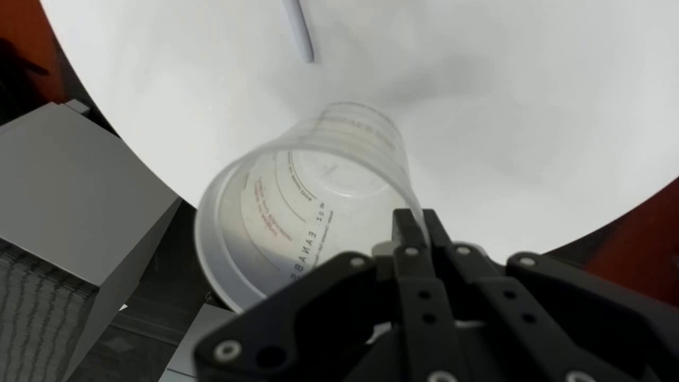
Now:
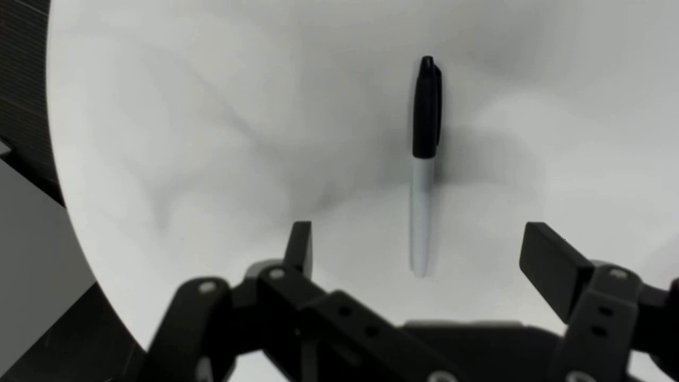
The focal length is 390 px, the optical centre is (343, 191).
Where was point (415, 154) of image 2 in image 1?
out of view
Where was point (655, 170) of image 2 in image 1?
out of view
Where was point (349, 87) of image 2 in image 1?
out of view
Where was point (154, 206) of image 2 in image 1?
[116, 47]
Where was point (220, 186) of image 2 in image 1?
[150, 16]
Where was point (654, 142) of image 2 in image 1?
out of view
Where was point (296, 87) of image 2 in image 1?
out of view
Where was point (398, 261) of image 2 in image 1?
[292, 53]
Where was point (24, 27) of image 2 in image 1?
out of view
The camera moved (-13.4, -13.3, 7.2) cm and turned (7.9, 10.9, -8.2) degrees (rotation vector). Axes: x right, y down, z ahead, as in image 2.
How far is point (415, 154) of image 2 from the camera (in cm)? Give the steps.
Match in image 1: out of view, so can't triangulate
Estimated depth ≈ 22.9 cm
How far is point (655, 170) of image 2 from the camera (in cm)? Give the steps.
Match in image 1: out of view, so can't triangulate
Estimated depth ≈ 22.9 cm
